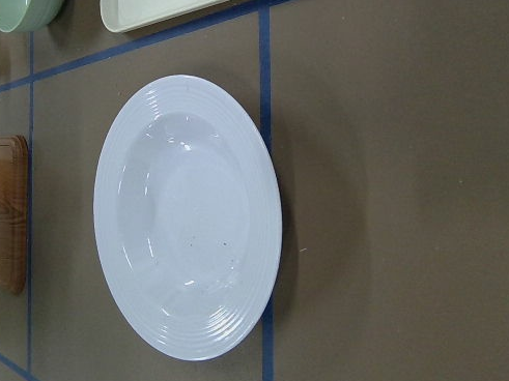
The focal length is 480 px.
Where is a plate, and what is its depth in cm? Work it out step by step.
Pixel: (187, 200)
Edge pixels: (188, 76), (188, 359)
Size in pixels = 359 - 76 = 283 px
Real size: about 21.7 cm
Depth = focal length * real size / size in pixels = 480 * 21.7 / 283 = 36.8 cm
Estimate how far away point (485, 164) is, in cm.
25.1
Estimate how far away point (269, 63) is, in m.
0.356
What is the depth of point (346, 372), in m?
0.306
